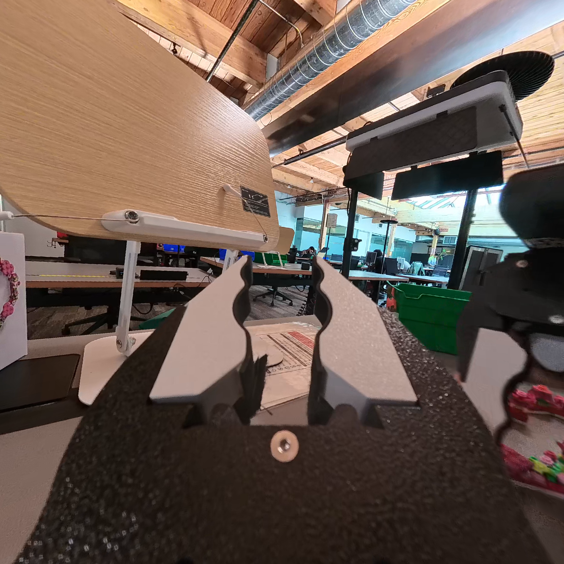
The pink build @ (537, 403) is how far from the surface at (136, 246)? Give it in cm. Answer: ~47.6 centimeters.
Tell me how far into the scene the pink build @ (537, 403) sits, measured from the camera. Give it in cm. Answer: ~27.1 centimeters.
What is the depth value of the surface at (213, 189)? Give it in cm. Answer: ~31.6 centimeters.
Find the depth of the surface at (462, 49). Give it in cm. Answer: ~167.6 centimeters.
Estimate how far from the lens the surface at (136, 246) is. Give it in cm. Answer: ~24.5 centimeters.
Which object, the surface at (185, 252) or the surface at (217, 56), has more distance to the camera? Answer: The surface at (185, 252).
